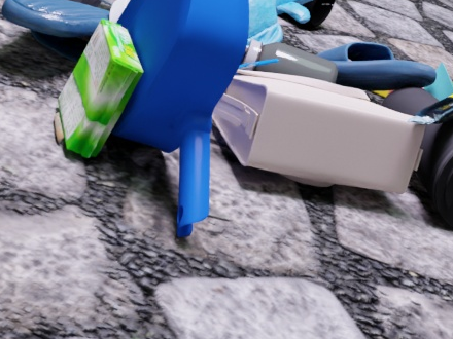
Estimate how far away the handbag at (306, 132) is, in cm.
96.8
